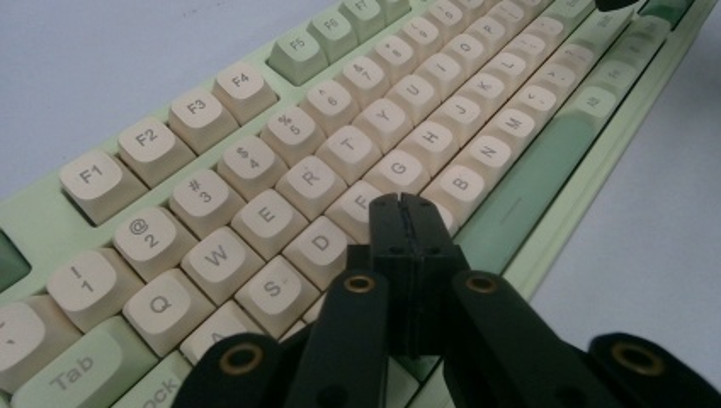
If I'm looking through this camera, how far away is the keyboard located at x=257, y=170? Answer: Close to 120 millimetres.
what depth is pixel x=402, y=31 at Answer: About 160 millimetres.
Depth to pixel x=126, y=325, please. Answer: Roughly 99 millimetres from the viewpoint.
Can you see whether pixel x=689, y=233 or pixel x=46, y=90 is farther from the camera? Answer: pixel x=46, y=90
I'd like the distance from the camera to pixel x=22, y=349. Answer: Pixel x=22, y=349 sits about 90 millimetres away.
